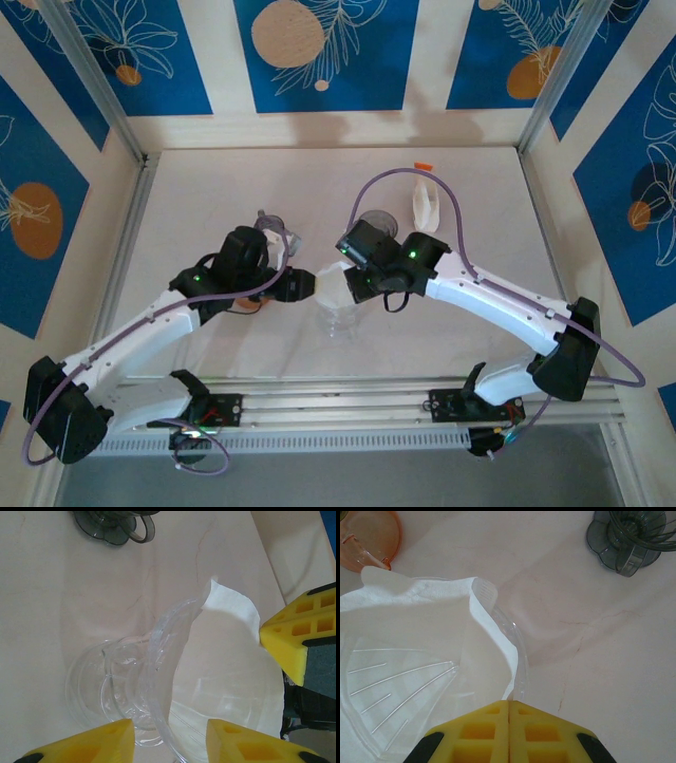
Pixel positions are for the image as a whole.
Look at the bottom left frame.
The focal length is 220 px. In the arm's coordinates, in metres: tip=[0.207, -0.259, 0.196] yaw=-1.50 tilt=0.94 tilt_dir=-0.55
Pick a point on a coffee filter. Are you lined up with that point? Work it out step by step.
Coffee filter: at (229, 675)
Spot straight below the gripper: (156, 728)
Offset right in the picture ≈ 0.068 m
Offset up in the picture ≈ 0.031 m
Picture right, in the arm's axes = (cos(yaw), sin(yaw)) = (cos(-1.50), sin(-1.50)) = (0.071, -0.997)
Picture up, in the arm's axes = (-sin(yaw), cos(yaw)) = (0.997, 0.071)
Move = offset right × picture right + offset up × picture up = 0.068 × (0.071, -0.997) + 0.031 × (0.997, 0.071) = (0.036, -0.066) m
Target = tip + move = (0.207, -0.259) + (0.036, -0.066) = (0.243, -0.325) m
Length of the move = √(0.036² + (-0.066)²) = 0.075 m
Lined up (within 0.02 m)? 0.075 ≥ 0.02, so no
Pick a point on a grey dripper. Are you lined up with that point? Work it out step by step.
Grey dripper: at (113, 525)
Spot straight below the gripper: (156, 728)
Offset right in the picture ≈ 0.027 m, ignoring height (the point only appears left of the landing spot because of the viewpoint)
Offset up in the picture ≈ 0.243 m
Picture right, in the arm's axes = (cos(yaw), sin(yaw)) = (cos(-1.50), sin(-1.50)) = (0.071, -0.997)
Picture up, in the arm's axes = (-sin(yaw), cos(yaw)) = (0.997, 0.071)
Move = offset right × picture right + offset up × picture up = 0.027 × (0.071, -0.997) + 0.243 × (0.997, 0.071) = (0.244, -0.010) m
Target = tip + move = (0.207, -0.259) + (0.244, -0.010) = (0.451, -0.269) m
Length of the move = √(0.244² + (-0.010)²) = 0.244 m
Lined up (within 0.02 m)? 0.244 ≥ 0.02, so no
